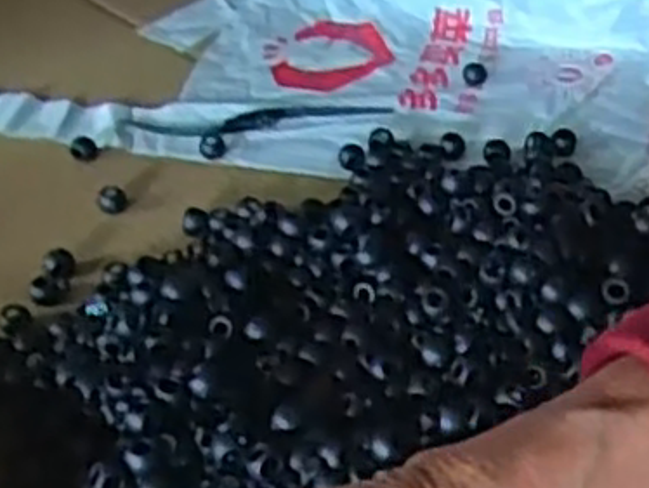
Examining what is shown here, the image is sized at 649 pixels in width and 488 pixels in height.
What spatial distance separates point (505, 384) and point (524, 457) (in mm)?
240

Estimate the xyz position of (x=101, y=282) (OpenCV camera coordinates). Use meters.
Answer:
(-0.112, 0.019, 0.576)

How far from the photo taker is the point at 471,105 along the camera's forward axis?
696 millimetres

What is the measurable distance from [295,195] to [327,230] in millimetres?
81

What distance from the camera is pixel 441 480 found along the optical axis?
0.797 feet

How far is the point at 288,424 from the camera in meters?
0.466

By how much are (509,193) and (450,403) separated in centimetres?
13.9

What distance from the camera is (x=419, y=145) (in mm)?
657

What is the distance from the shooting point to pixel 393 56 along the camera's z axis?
767 millimetres

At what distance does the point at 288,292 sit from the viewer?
550 millimetres

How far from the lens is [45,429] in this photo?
1.609 ft

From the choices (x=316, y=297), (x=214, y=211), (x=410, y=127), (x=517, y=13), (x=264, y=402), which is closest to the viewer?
(x=264, y=402)

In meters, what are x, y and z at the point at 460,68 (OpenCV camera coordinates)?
(0.089, -0.114, 0.728)

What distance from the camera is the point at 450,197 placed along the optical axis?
1.938ft

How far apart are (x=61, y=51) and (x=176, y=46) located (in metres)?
0.094

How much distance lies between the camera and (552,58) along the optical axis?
29.40 inches

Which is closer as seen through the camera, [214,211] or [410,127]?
[214,211]

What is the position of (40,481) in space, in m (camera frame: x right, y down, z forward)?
(-0.115, 0.097, 0.471)

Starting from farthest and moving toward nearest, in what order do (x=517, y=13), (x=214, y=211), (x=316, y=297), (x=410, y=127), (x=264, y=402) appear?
(x=517, y=13) > (x=410, y=127) > (x=214, y=211) > (x=316, y=297) > (x=264, y=402)

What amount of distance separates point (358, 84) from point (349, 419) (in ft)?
1.012

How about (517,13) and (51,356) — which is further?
(517,13)

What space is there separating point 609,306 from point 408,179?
15.5cm
